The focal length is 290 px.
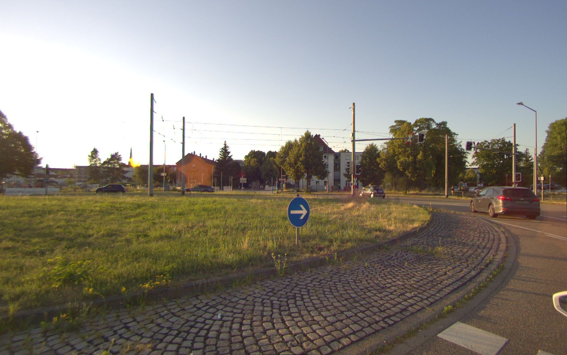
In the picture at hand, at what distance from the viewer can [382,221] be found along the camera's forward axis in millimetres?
9105

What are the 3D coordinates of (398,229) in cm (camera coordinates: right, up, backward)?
(297, -126, -769)

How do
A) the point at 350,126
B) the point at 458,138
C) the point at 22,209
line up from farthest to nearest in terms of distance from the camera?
the point at 458,138 → the point at 350,126 → the point at 22,209

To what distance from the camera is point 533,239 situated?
25.0 ft

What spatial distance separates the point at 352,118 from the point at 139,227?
2319cm

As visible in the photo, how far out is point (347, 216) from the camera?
10.2 metres

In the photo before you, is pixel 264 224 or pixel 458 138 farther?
pixel 458 138

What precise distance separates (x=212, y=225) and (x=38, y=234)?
3.72 m

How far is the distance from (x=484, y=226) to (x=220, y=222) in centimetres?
844

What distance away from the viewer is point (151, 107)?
82.1ft

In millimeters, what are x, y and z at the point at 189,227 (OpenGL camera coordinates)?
(-2373, -1133, -7189)

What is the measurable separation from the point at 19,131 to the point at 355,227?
2860 inches

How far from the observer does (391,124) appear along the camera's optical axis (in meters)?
55.0

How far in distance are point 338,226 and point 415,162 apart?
41.4 m

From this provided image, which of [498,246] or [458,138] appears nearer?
[498,246]

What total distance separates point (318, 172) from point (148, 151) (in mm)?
37301

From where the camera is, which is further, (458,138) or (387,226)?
(458,138)

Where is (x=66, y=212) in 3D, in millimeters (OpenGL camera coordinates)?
(-7240, -1027, -9587)

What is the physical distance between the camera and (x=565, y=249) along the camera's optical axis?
6.59m

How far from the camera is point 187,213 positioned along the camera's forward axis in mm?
9685

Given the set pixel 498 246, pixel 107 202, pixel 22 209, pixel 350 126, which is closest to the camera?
pixel 498 246

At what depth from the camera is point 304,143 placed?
5960cm

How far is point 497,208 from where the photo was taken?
13517 mm
